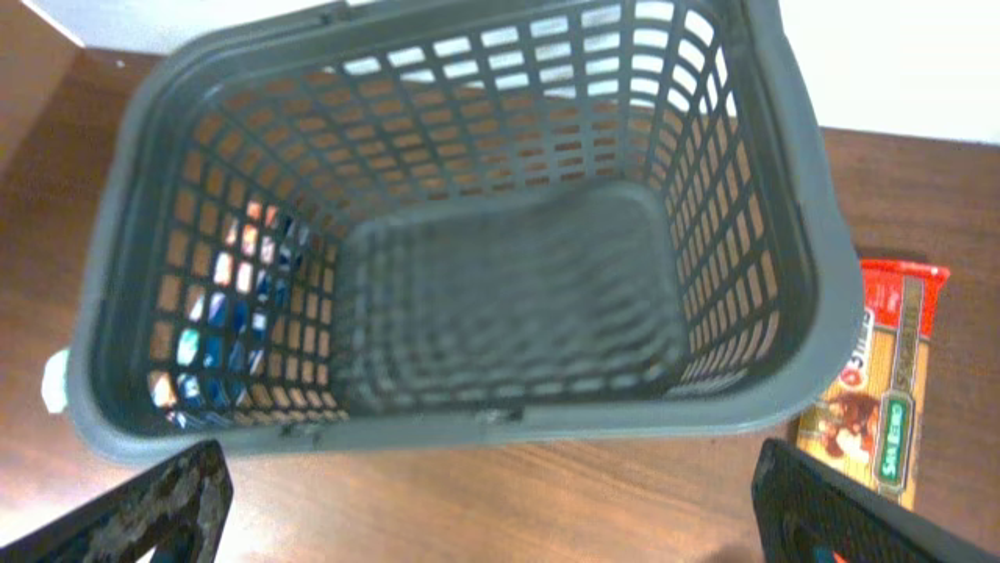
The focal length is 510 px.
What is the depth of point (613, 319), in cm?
49.4
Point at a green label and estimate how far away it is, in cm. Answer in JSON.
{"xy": [897, 415], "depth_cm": 41.3}
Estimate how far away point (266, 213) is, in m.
0.47
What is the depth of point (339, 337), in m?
0.54
